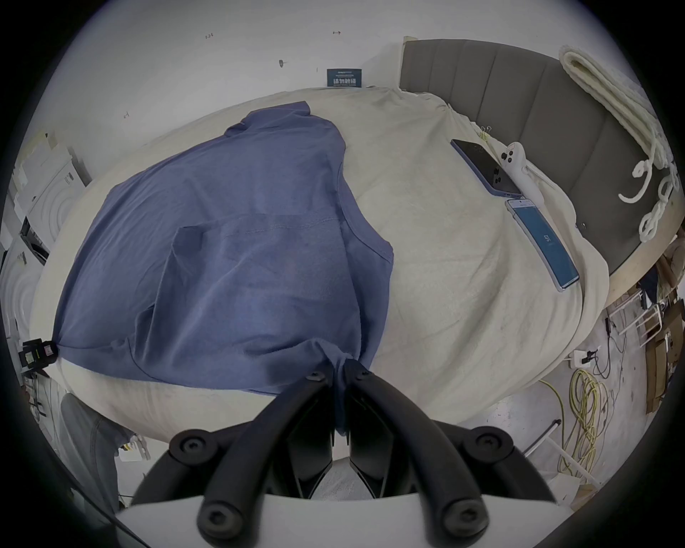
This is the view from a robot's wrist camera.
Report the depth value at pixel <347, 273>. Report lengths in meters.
It's about 0.161 meters away.

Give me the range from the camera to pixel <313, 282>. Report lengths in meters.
Somewhere near 0.156 meters.

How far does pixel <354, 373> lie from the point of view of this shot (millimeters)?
87 millimeters or so.

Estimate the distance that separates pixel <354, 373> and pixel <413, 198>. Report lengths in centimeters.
Roughly 20.3 centimeters in a straight line.

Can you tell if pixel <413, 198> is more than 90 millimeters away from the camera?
yes

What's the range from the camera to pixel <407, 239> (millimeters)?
The depth is 187 millimeters.

